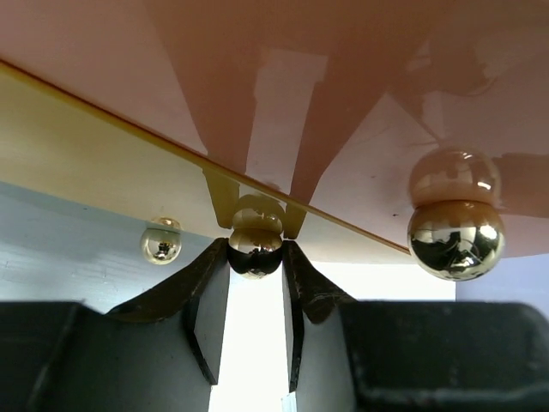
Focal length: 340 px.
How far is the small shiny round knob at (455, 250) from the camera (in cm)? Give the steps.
True size ≈ 2.0 cm
Edge pixels: (455, 201), (455, 280)
Apparent size = 280 - 201 = 79 px
Distance = focal length · true size / apparent size = 340 · 2.0 / 79 = 8.6 cm
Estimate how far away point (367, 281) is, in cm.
48.1
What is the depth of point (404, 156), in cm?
6.5
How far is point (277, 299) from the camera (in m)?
0.345
